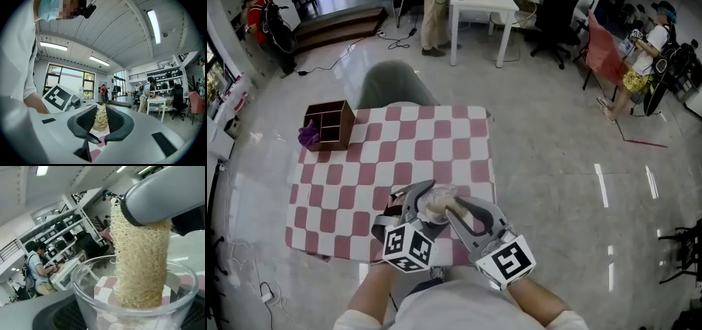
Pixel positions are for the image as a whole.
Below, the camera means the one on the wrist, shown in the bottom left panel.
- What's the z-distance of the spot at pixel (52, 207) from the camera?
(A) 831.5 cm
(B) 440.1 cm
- (A)
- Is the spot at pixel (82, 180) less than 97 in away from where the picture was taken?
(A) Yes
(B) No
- (B)
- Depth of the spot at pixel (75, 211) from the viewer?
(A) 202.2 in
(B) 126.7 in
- (B)
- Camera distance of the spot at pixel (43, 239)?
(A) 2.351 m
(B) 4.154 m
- (A)
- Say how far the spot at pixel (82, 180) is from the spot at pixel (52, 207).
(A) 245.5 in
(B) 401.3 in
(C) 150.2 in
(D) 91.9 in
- (A)
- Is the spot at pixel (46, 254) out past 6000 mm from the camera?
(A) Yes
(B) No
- (B)
